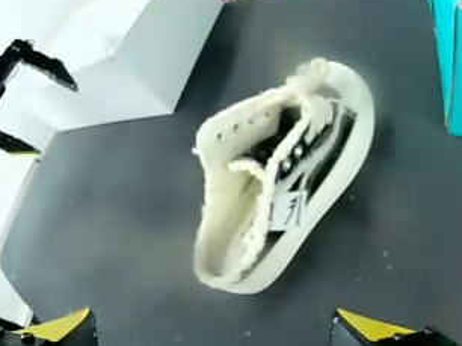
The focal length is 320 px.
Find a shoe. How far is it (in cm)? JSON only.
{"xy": [281, 186], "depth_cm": 24.8}
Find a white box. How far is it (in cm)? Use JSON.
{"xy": [154, 37], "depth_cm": 42.4}
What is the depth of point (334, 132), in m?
0.263
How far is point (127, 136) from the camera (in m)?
0.516
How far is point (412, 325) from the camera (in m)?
0.214
